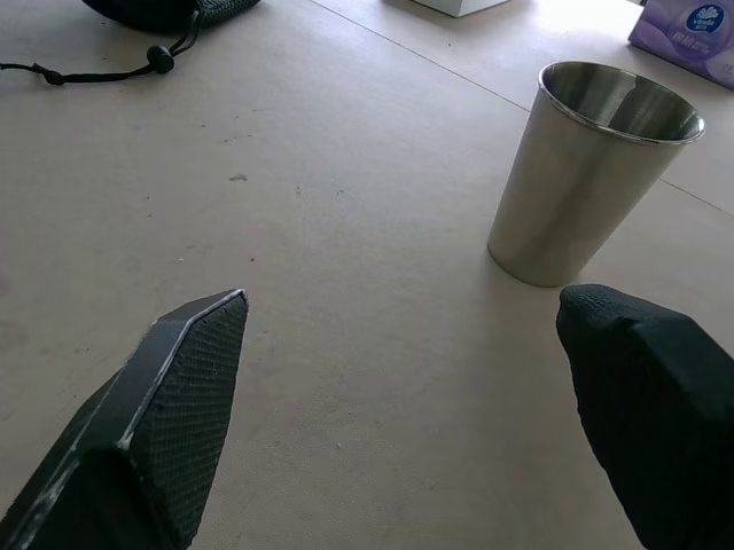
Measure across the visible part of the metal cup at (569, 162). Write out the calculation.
Actual size ≈ 5.8 cm
Opposite edges: (526, 123), (626, 213)
Size in pixels = sqrt((626 - 526)^2 + (213 - 123)^2) = 135 px
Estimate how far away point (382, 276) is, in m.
0.211
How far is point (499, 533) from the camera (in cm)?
13.9
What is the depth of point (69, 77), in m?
0.291
